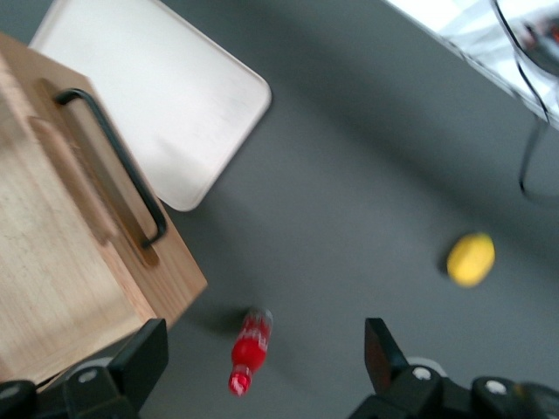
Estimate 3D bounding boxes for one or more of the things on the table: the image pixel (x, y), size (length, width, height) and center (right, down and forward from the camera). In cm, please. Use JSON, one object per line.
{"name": "red soda bottle", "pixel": [249, 350], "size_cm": [5.0, 3.8, 18.6], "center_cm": [-4.2, 20.7, 52.3]}
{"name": "yellow lemon", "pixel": [472, 257], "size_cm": [8.9, 5.8, 4.8], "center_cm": [31.5, 8.0, 55.5]}

